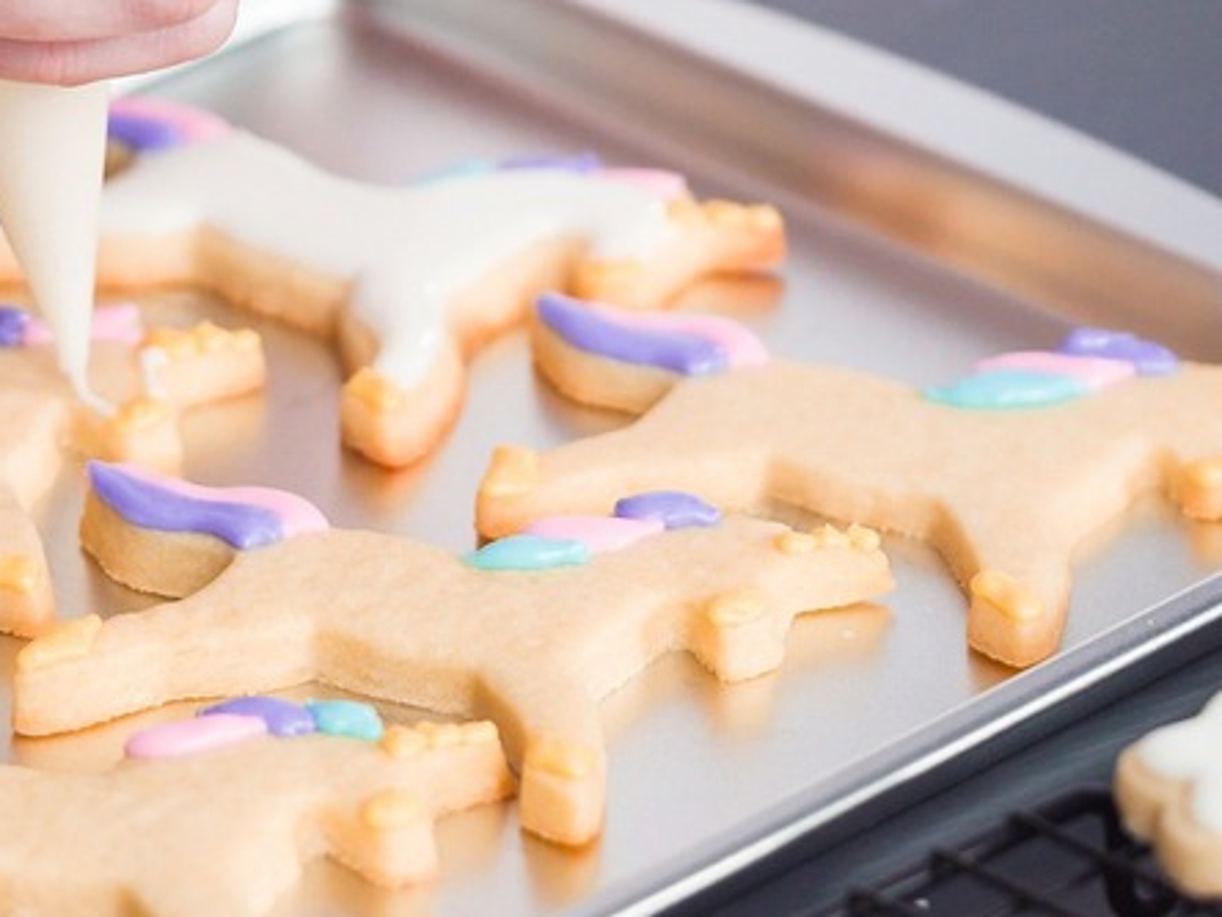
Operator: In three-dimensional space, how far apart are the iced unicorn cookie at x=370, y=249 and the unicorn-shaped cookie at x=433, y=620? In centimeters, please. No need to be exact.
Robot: Around 10 centimetres.
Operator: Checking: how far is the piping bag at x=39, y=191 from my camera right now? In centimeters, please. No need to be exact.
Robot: The camera is 63 centimetres from the piping bag at x=39, y=191.
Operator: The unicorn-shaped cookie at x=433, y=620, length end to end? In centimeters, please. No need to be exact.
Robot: I'd say 12 centimetres.
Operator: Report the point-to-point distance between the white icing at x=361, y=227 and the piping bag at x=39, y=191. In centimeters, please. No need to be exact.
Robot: I get 9 centimetres.
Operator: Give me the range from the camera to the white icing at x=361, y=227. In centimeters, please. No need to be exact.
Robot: About 71 centimetres.
